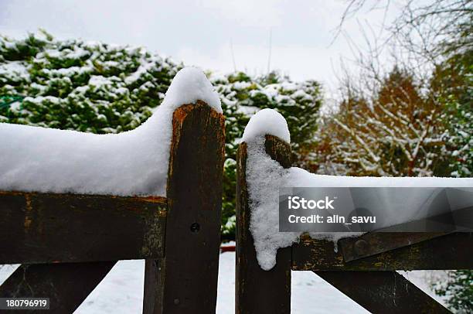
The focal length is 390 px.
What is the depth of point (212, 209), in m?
0.57
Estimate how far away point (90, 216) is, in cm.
51.7
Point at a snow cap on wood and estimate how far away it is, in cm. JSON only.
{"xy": [192, 90], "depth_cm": 56.9}
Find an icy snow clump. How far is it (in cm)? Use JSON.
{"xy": [267, 125], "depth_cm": 61.2}
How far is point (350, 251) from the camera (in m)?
0.61
